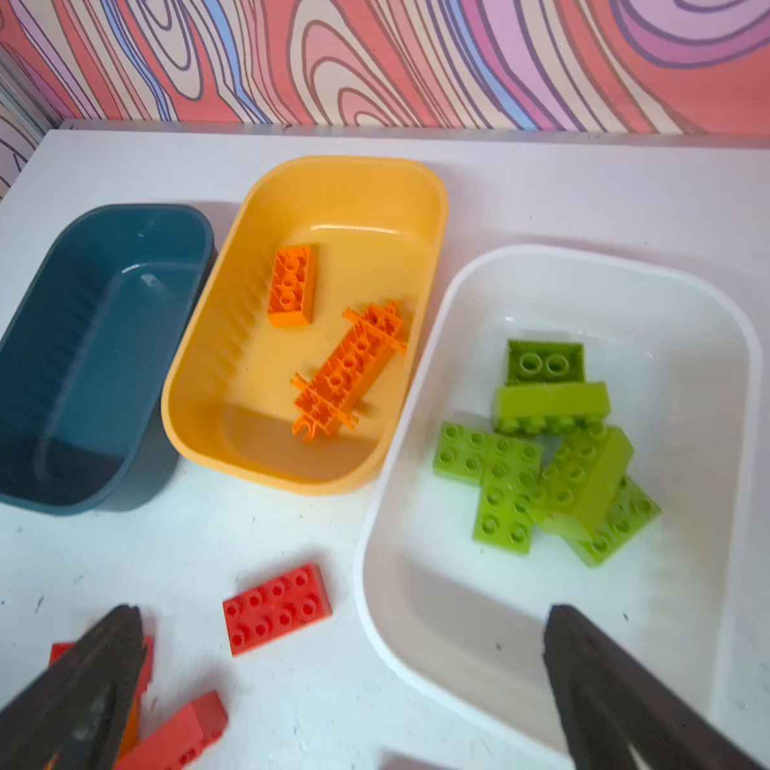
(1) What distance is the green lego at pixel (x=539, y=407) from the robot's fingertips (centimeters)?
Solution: 21.5 centimetres
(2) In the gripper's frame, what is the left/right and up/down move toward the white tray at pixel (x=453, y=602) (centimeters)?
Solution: 7.4 centimetres right; 14.5 centimetres down
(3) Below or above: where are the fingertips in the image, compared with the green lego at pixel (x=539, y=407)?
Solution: below
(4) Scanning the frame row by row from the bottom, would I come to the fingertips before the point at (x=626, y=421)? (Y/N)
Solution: Y
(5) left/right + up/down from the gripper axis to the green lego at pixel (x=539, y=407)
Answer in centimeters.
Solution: 12.7 centimetres right; 4.5 centimetres down
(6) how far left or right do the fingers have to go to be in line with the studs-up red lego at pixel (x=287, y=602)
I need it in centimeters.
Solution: 3.0 centimetres left
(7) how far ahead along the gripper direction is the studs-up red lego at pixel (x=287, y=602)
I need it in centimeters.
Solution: 12.3 centimetres
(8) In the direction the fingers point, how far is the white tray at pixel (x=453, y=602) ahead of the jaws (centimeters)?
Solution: 11.7 centimetres
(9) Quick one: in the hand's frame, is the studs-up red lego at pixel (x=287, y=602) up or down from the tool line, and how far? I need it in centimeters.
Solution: 15.1 centimetres down
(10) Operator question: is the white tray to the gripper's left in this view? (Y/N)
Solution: N
